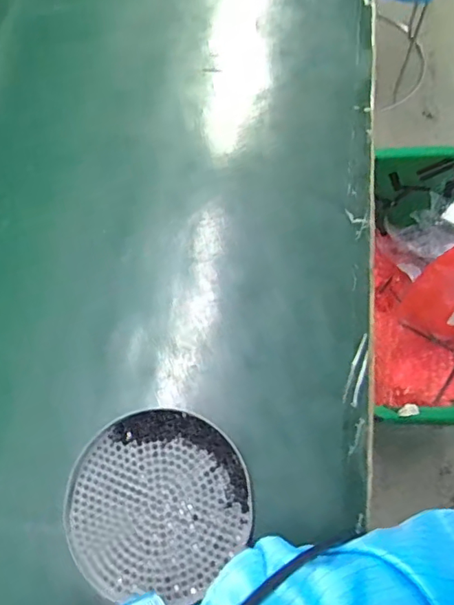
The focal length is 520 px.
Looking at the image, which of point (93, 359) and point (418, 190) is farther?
point (418, 190)

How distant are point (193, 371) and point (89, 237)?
13.6cm

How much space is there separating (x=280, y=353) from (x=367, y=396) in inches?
2.63

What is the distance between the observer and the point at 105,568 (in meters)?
0.32

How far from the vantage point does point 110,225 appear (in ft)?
1.34

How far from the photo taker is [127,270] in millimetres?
396

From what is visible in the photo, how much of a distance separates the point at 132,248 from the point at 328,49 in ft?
0.87

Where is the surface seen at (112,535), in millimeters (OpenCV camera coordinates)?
(-71, 145, 327)

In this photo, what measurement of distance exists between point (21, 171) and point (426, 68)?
104.0 cm

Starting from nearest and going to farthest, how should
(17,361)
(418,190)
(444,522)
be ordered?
(444,522), (17,361), (418,190)

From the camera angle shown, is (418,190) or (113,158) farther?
(418,190)

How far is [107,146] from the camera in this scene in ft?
1.40

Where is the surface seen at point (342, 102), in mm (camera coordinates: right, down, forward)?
(102, -177, 454)

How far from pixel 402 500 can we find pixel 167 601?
775 mm

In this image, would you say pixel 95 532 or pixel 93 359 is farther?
pixel 93 359

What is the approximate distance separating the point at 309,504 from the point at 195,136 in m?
0.30

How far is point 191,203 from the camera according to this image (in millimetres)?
414

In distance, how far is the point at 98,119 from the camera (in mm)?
434

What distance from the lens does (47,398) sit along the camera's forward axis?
36.6 centimetres

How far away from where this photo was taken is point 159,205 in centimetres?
41.4

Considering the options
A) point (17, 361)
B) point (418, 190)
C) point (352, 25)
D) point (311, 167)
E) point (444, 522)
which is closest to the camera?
point (444, 522)

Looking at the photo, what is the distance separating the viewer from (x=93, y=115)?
435 mm

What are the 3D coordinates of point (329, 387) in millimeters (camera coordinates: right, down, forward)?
(73, 60, 374)
